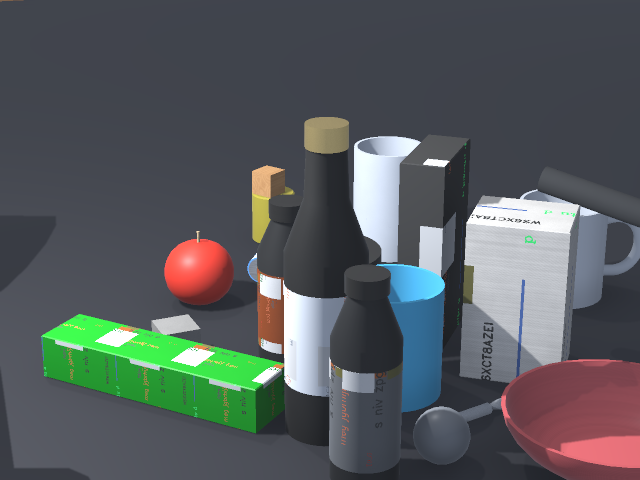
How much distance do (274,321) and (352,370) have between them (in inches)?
7.77

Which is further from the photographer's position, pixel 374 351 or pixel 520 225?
pixel 520 225

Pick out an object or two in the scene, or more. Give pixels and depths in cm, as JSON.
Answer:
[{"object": "bottle", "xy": [365, 380], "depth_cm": 86.2}, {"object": "box", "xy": [436, 216], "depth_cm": 104.4}]

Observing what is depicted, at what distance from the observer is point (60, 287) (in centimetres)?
122.3

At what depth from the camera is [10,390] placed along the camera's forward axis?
103.1 cm

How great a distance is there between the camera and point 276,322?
1050 mm

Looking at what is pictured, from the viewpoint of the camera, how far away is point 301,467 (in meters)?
0.924

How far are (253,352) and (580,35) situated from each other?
1.338 metres

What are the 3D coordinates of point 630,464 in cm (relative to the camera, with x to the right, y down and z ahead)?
(21.5, 15.5, 92.1)

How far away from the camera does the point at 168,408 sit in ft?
3.281

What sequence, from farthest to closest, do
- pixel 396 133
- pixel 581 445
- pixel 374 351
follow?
pixel 396 133, pixel 581 445, pixel 374 351

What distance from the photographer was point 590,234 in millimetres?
1159

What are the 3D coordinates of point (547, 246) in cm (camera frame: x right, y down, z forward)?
(17.0, 0.5, 99.6)

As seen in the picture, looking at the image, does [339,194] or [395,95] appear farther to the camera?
[395,95]

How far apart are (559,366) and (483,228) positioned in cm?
11.8

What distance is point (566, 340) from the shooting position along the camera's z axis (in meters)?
1.053

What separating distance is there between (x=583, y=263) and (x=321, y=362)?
0.338 meters

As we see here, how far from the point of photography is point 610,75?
1.992 metres
